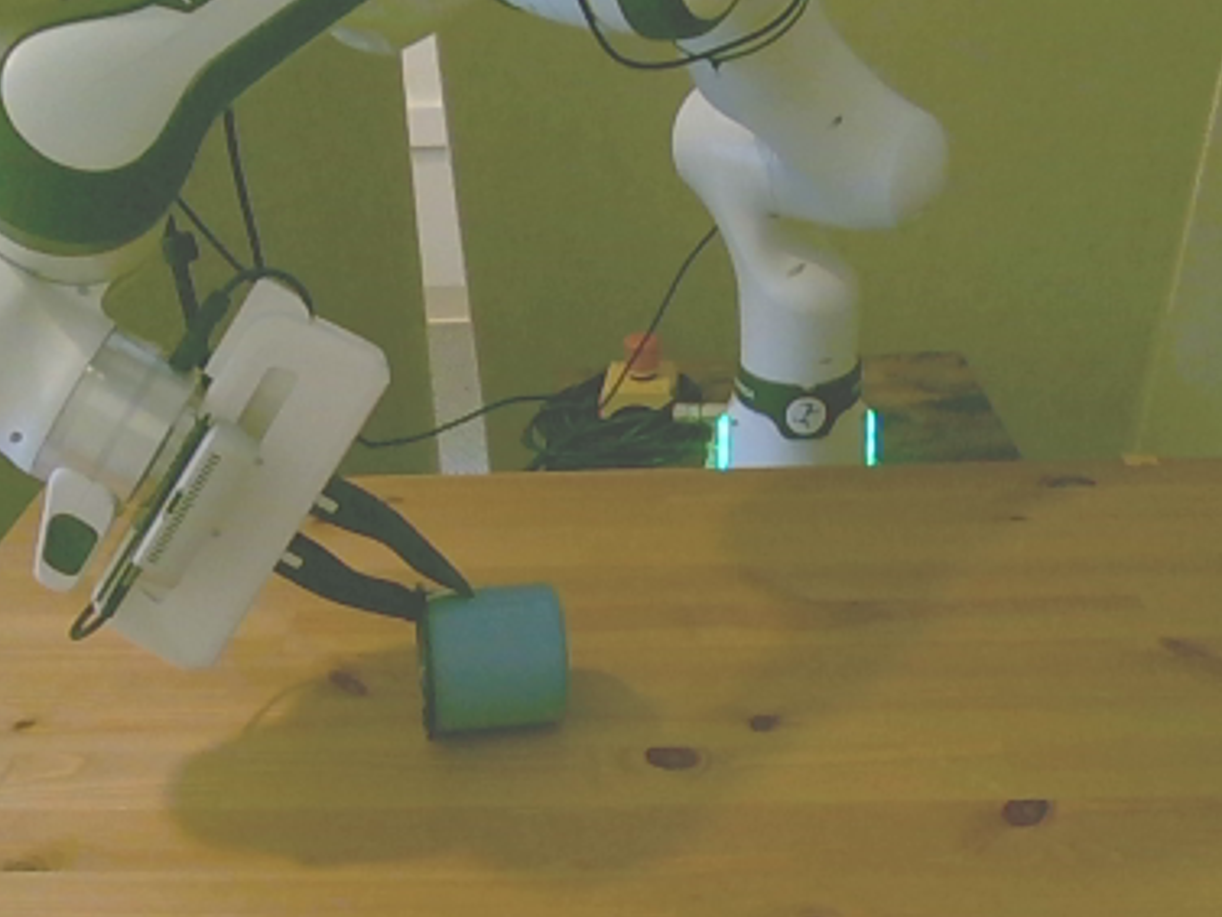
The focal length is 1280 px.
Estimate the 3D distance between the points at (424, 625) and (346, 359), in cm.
15.5
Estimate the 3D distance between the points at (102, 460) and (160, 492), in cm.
3.5
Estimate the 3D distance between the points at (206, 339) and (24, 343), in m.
0.08
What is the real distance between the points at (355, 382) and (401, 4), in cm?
20.3
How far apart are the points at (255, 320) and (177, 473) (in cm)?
8.4
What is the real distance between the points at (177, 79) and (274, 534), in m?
0.22
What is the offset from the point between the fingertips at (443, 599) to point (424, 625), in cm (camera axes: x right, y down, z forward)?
-1.0, 1.4, -0.8
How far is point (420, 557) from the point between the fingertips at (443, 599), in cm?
3.5
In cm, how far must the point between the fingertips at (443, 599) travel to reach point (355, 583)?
5.2
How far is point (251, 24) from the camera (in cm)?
57.5
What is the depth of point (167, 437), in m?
0.62
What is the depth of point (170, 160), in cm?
54.8
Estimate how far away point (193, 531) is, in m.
0.66
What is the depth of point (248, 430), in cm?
64.3
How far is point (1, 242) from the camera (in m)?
0.58
